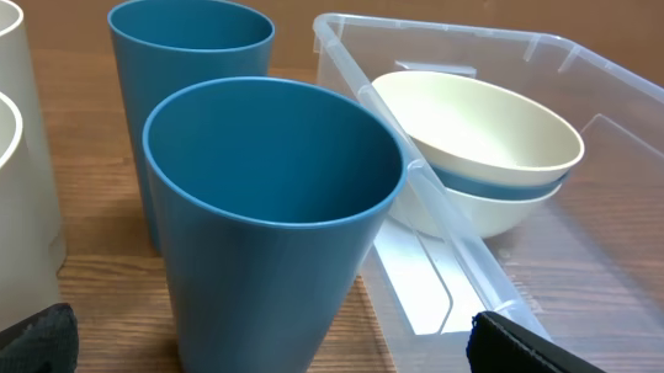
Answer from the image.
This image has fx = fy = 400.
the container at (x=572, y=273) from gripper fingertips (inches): 14
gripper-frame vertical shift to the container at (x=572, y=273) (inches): 6 down
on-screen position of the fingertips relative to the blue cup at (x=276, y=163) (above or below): below
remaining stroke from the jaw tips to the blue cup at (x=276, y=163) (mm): 112
